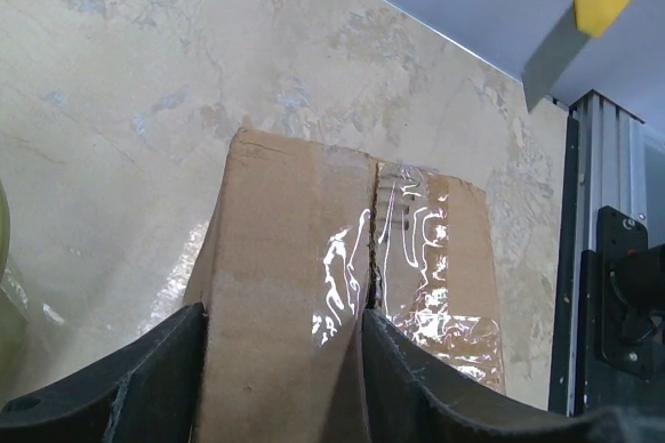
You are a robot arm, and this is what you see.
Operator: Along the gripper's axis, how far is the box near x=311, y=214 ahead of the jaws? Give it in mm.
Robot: 27mm.
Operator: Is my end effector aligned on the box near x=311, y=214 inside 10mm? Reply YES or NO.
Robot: NO.
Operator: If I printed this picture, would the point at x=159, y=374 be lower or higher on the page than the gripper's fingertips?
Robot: Lower.
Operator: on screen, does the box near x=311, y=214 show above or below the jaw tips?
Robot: Above.
